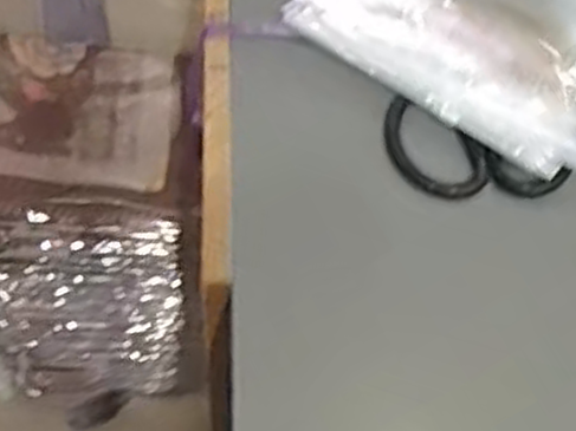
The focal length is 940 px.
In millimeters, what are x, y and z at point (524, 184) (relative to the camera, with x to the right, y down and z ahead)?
(144, -19, 564)

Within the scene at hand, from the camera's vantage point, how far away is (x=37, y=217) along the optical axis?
699 mm

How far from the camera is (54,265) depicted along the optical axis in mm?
750

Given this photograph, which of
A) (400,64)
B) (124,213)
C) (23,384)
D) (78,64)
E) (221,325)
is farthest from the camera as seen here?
(23,384)

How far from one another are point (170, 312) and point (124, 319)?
0.043 m

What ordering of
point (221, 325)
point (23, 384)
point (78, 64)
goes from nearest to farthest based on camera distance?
1. point (221, 325)
2. point (78, 64)
3. point (23, 384)

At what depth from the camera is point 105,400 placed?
92.3cm

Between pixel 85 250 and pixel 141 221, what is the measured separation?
0.053m

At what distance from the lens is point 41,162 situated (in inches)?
28.80

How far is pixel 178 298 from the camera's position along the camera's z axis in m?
0.787

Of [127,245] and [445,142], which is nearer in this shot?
[445,142]

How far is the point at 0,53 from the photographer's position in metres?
0.779

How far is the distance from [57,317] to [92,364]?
3.52 inches

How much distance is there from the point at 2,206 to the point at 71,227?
51 mm

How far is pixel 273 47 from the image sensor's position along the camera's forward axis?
0.610 meters

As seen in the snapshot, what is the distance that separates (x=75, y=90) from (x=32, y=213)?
13.7 cm

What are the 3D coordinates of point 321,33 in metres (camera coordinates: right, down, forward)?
(0.021, -0.117, 0.598)

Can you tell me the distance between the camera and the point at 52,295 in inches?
30.88

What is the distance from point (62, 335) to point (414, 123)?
15.92 inches

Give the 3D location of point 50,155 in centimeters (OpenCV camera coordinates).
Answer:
(-18.4, -4.7, 73.7)

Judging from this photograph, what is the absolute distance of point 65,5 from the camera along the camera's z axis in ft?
2.492

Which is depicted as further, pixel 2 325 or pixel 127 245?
pixel 2 325
